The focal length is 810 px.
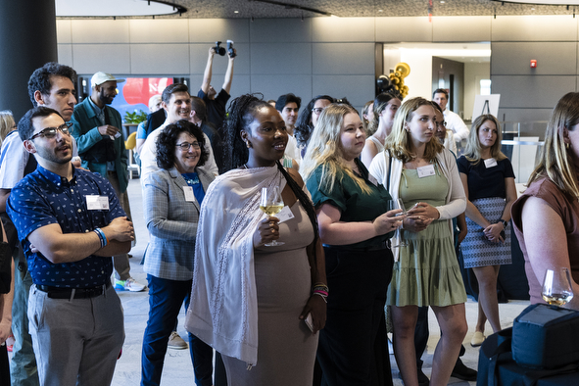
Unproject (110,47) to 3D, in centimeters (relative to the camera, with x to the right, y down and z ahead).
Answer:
(-433, -359, 2136)

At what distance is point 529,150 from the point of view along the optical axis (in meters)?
10.7

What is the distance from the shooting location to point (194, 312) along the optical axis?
3.02 m

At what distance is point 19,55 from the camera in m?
7.05

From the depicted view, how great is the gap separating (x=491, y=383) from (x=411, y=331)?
2.16 m

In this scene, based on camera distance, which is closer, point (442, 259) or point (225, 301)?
point (225, 301)

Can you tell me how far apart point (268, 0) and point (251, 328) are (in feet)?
48.3

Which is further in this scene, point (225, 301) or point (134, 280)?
point (134, 280)

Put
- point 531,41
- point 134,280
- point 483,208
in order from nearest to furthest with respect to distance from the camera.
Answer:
point 483,208 < point 134,280 < point 531,41

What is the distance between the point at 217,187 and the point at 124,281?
4743mm

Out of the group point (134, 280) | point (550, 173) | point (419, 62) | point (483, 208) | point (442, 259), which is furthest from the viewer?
point (419, 62)

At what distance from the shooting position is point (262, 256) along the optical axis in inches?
116

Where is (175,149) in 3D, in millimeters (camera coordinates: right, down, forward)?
(-557, -217, 4280)

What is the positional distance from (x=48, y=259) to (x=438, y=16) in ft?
56.1

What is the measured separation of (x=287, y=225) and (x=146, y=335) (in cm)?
181

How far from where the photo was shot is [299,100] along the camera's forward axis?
23.5ft

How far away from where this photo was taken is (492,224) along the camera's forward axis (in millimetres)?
5224

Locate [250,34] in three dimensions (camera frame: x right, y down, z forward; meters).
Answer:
(-0.88, -3.82, 20.28)

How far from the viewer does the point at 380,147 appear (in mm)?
5302

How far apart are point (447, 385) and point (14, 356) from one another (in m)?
2.26

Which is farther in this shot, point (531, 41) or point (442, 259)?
point (531, 41)

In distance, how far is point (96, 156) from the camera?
20.6ft

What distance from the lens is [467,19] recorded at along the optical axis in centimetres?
1881
